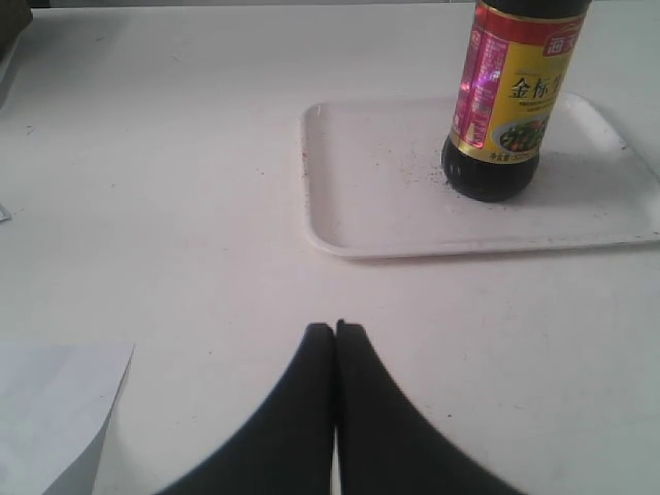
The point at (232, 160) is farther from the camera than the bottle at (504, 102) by 10cm.
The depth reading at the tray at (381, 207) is 36cm.
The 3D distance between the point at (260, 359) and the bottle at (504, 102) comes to 21cm.
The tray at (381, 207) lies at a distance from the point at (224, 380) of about 16cm.
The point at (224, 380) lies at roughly 26cm from the camera.
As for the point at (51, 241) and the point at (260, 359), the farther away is the point at (51, 241).
